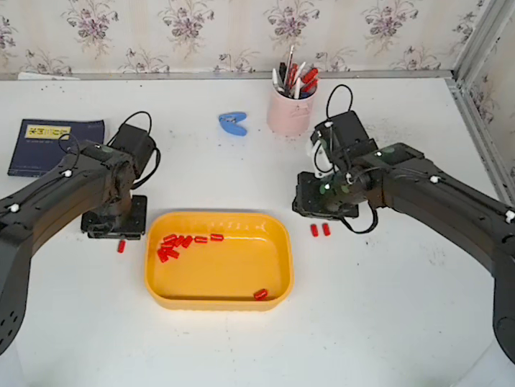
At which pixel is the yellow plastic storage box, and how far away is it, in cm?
(196, 262), 93.2 cm
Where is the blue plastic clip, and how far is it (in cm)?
(230, 121), 112.4 cm
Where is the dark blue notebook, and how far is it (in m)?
(42, 146), 1.078 m
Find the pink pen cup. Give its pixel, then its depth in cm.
(286, 117), 106.8 cm
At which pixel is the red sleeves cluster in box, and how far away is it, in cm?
(167, 251), 94.5 cm
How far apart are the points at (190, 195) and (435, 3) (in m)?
0.66
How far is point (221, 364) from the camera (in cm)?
84.1
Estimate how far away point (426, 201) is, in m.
0.59
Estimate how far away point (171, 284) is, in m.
0.92
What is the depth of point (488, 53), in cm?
119.0
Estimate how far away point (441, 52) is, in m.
1.24
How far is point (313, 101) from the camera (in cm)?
107.8
